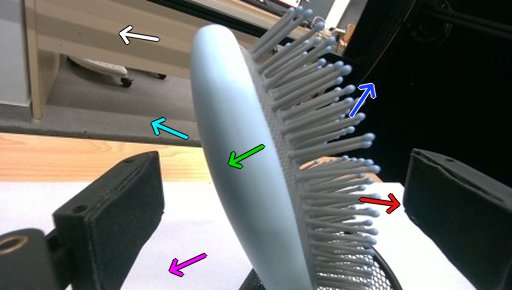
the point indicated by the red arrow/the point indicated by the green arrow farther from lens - the point indicated by the red arrow
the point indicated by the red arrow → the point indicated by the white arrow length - 1.191 m
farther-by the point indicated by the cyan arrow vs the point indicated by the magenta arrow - 1.262 m
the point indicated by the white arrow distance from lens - 1.100 m
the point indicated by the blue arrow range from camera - 1.300 m
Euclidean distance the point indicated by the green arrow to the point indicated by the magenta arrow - 0.197 m
